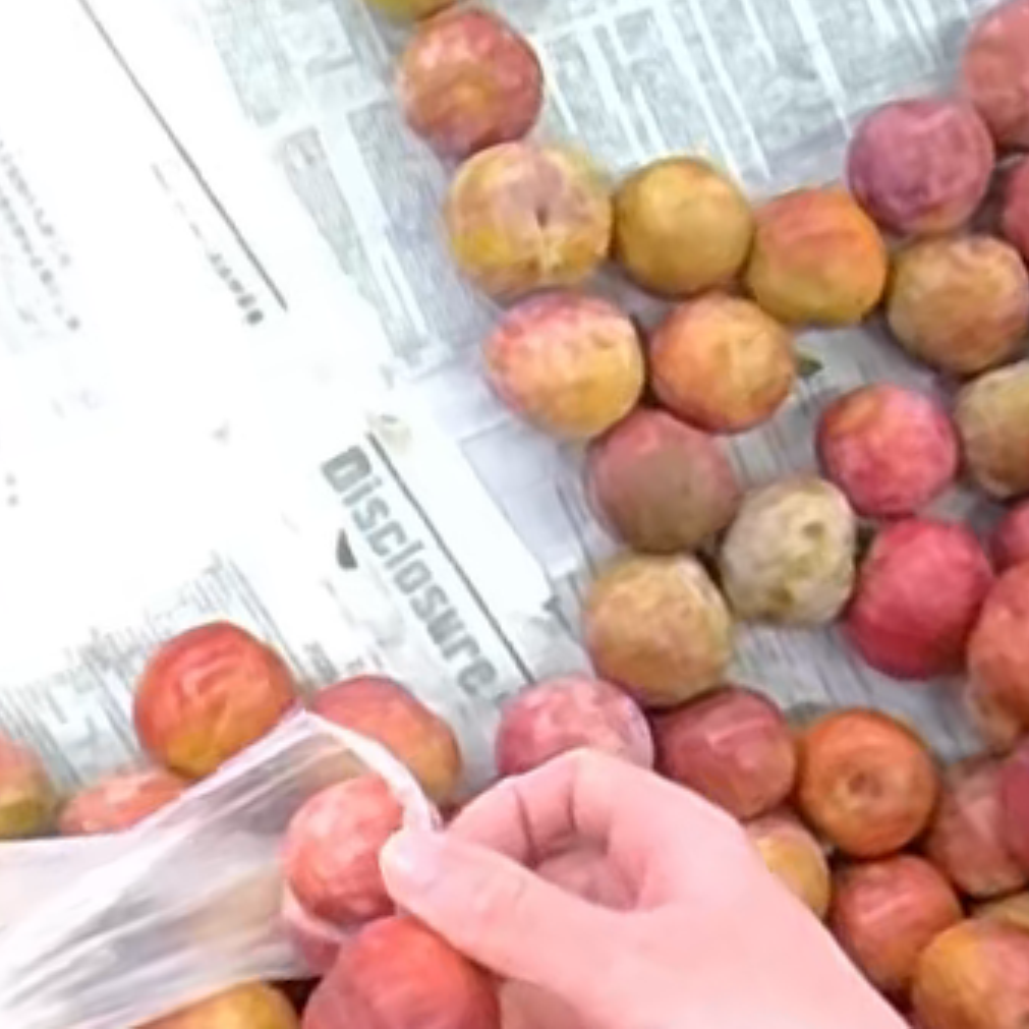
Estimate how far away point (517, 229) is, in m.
0.51
